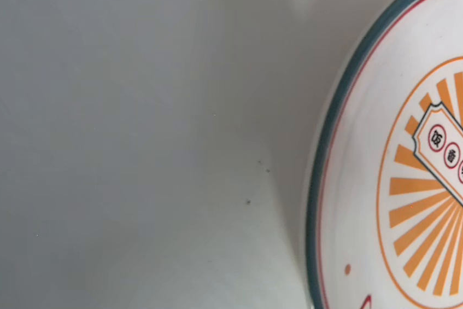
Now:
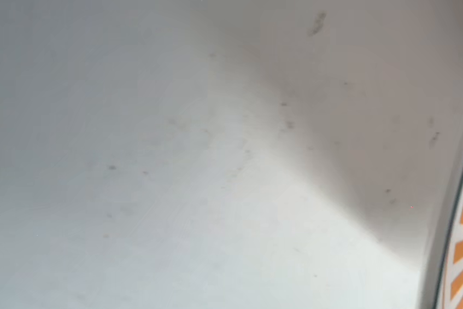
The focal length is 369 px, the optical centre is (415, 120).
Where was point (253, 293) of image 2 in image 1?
out of view
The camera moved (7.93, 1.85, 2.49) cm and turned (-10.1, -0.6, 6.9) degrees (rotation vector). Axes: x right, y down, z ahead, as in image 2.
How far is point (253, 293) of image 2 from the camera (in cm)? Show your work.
Same point in image 1: out of view, so can't triangulate
Estimated depth ≈ 15.6 cm
